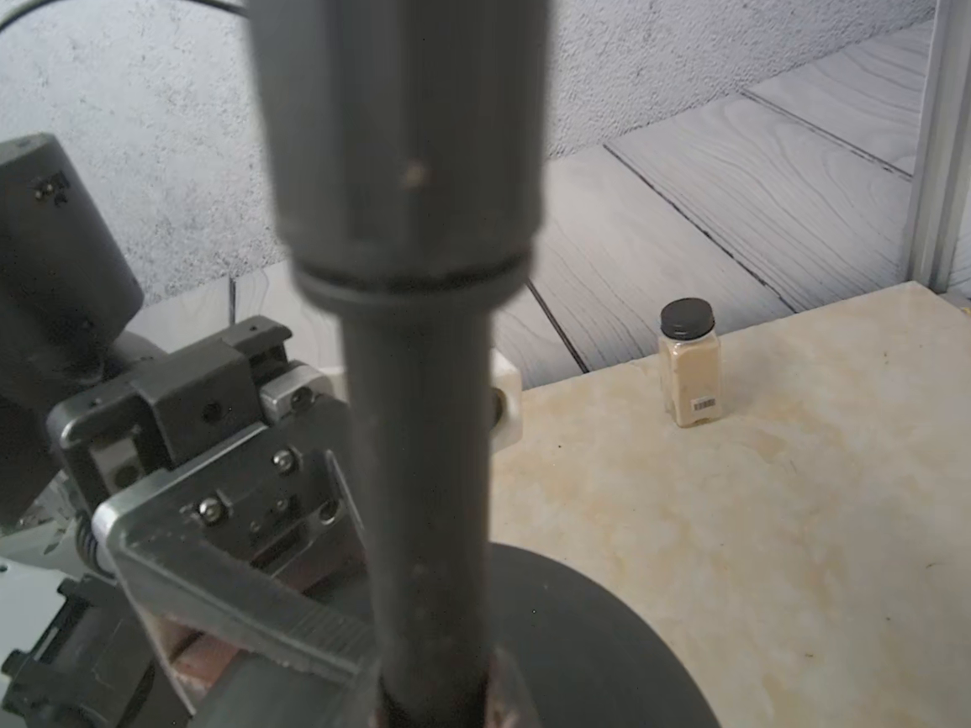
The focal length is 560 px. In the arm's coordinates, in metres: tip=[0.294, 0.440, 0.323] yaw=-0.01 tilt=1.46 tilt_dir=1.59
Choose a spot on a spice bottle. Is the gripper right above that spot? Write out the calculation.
Spice bottle: at (688, 344)
Where the gripper would land: below the image
Gap right in the image ≈ 0.151 m
Gap up in the image ≈ 0.355 m
Image right, in the arm's axes = (cos(yaw), sin(yaw)) = (cos(-0.01), sin(-0.01)) = (1.000, -0.010)
Image up, in the arm's axes = (-sin(yaw), cos(yaw)) = (0.010, 1.000)
Move = gap right * image right + gap up * image up = 0.151 * (1.000, -0.010) + 0.355 * (0.010, 1.000) = (0.155, 0.353) m
New position = tip + move = (0.294, 0.440) + (0.155, 0.353) = (0.449, 0.793) m
Distance to move = sqrt(0.155^2 + 0.353^2) = 0.386 m
Lined up (within 0.02 m)? 0.386 >= 0.02, so no
